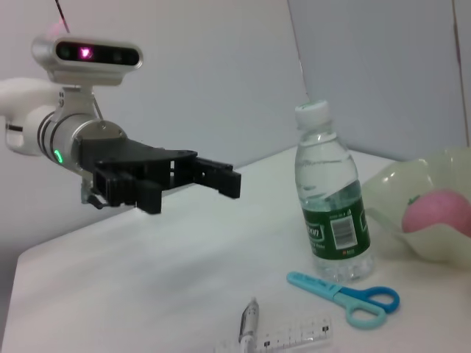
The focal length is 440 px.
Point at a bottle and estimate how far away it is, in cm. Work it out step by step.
Position in the image: (330, 206)
Endpoints: (311, 104), (347, 279)
Size in the image = √((347 - 311)² + (279 - 104)²) = 179 px
True size ≈ 17.5 cm
Depth = focal length · true size / size in the image = 440 · 17.5 / 179 = 43.0 cm
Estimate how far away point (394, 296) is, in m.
0.400
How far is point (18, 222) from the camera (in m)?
0.773
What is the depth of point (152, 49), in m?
0.795
